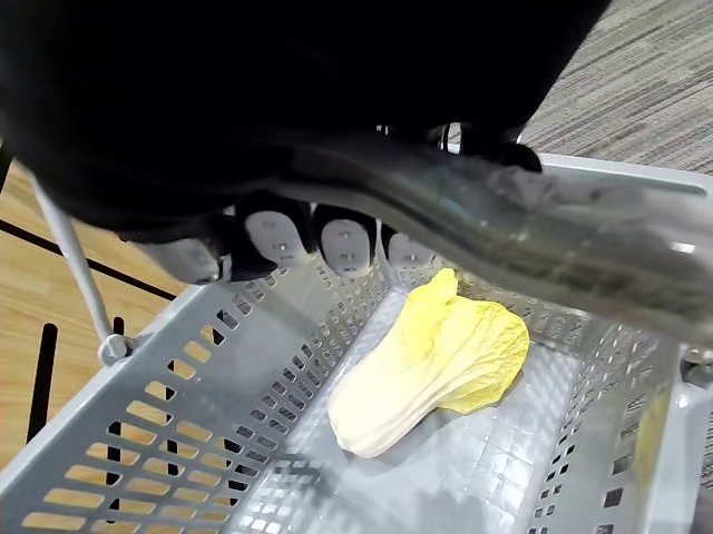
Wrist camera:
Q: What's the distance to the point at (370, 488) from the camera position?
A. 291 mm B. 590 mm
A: A
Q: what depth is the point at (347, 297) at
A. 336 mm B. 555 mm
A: A
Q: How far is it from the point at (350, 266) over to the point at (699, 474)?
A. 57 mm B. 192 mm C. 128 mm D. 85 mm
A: C
